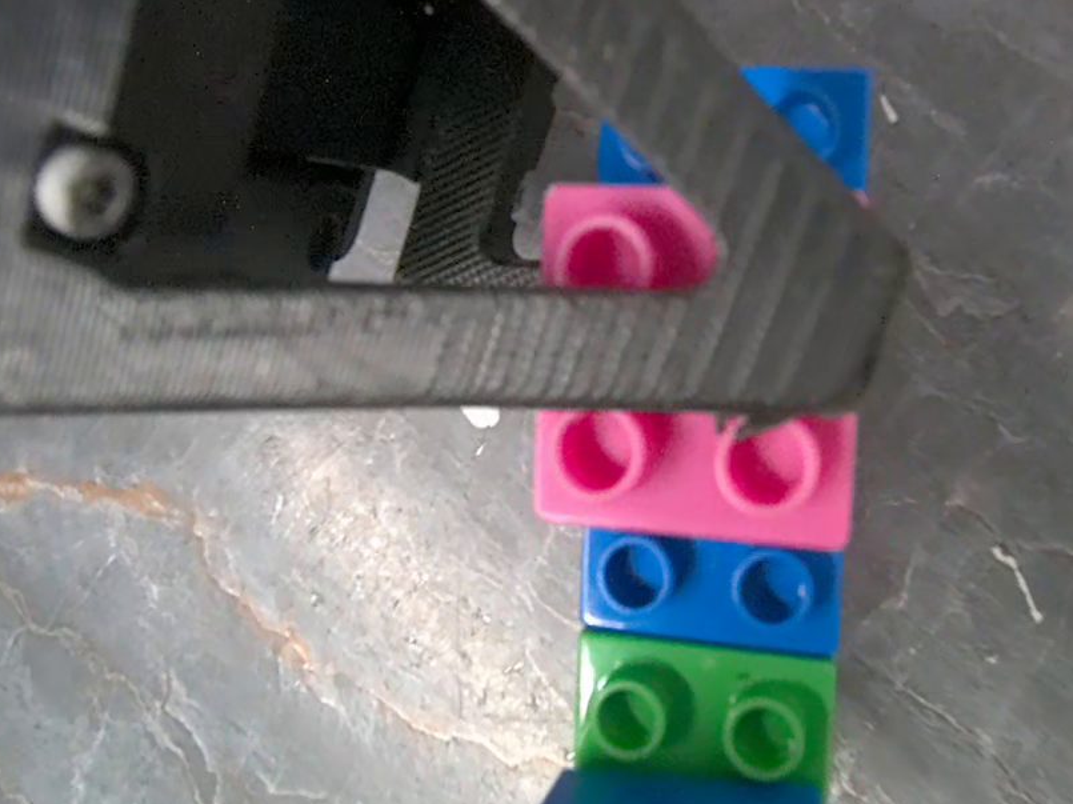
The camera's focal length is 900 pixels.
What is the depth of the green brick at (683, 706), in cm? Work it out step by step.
Actual size ~ 2.8 cm
Opposite edges: (577, 698), (831, 719)
Apparent size = sqrt((831 - 577)**2 + (719 - 698)**2) = 255 px
Depth = focal length * actual size / apparent size = 900 * 2.8 / 255 = 9.9 cm
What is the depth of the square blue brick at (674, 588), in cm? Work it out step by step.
Actual size ~ 2.8 cm
Opposite edges: (582, 579), (839, 606)
Apparent size = sqrt((839 - 582)**2 + (606 - 579)**2) = 258 px
Depth = focal length * actual size / apparent size = 900 * 2.8 / 258 = 9.8 cm
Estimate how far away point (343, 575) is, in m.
0.201
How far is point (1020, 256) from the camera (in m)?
0.176
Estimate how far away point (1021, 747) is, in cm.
17.4
